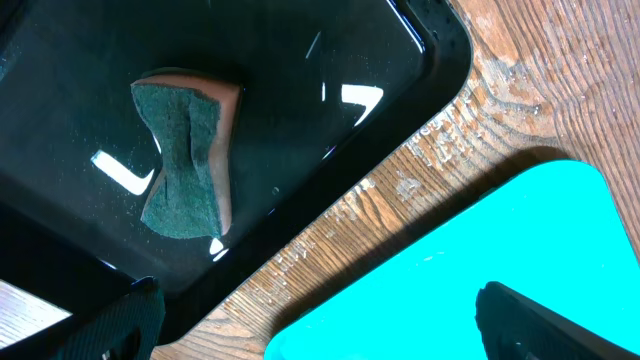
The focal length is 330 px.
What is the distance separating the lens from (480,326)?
0.094 metres

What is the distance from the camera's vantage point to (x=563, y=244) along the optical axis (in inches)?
10.59

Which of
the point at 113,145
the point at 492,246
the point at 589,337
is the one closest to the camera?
the point at 589,337

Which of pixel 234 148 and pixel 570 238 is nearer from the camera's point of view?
pixel 234 148

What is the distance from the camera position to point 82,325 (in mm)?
64

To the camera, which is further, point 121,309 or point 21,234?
point 21,234

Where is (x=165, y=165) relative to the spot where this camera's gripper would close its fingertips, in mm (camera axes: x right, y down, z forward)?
(-84, -42, 81)

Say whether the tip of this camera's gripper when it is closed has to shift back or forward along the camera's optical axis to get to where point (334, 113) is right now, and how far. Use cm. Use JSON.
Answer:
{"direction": "forward", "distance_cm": 10.5}

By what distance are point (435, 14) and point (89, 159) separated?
21.4 centimetres

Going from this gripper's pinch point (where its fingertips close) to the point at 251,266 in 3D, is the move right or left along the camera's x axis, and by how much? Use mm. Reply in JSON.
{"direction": "left", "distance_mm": 45}

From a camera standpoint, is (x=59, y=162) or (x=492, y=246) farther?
(x=492, y=246)

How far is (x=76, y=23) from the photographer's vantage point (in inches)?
6.60

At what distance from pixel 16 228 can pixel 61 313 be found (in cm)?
8.6

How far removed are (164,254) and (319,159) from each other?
13.2cm

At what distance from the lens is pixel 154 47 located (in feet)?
0.578

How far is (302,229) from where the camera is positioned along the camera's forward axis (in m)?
0.196

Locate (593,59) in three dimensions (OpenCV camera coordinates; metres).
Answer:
(0.175, -0.079, 0.207)

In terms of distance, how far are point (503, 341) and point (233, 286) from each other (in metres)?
0.169

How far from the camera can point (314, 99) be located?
0.643ft

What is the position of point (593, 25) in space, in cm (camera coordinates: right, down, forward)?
(16.8, -9.6, 19.8)

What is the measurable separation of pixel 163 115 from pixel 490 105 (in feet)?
0.651

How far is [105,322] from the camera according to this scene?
2.76 inches

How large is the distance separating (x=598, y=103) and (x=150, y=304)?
0.937 feet

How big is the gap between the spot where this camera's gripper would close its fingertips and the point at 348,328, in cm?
21.2

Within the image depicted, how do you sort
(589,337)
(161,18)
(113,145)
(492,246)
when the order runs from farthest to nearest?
(492,246)
(113,145)
(161,18)
(589,337)

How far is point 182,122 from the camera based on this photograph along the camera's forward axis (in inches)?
6.49

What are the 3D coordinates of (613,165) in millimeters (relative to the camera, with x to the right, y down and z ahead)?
(221, -12, 244)
